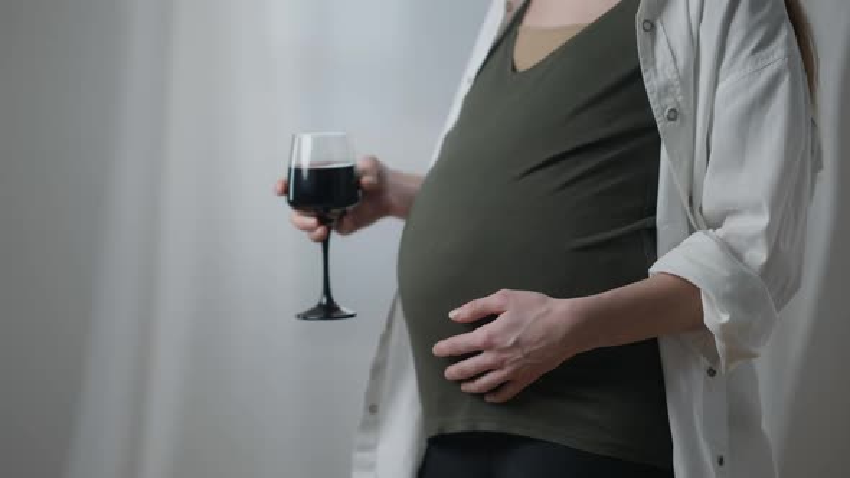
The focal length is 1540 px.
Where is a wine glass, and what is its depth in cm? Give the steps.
Position in the image: (323, 197)
Edges: (321, 133), (327, 318)
Span in the image = sqrt((327 - 321)**2 + (318 - 133)**2) = 185 px
Real span ~ 20.5 cm
Depth = focal length * real span / span in the image = 1540 * 20.5 / 185 = 170.6 cm
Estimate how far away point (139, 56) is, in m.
2.02
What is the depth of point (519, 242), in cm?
150.2
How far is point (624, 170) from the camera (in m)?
1.50
